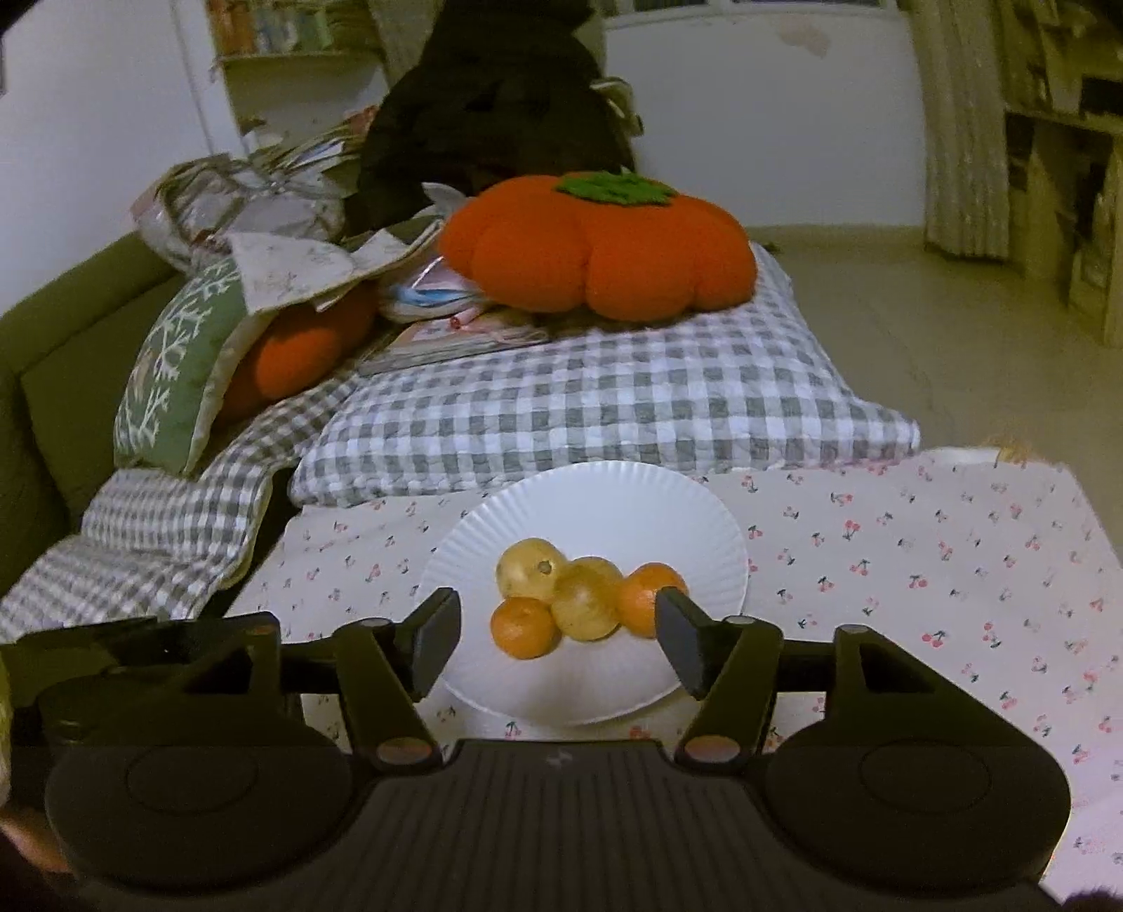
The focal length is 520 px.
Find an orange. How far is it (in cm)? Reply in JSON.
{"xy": [641, 587], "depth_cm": 27.4}
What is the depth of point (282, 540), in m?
0.497
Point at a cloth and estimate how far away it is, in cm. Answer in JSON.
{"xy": [988, 568], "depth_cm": 26.7}
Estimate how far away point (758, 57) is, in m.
1.432
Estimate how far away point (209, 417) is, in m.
0.523
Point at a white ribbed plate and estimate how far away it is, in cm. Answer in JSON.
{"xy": [633, 514], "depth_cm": 36.7}
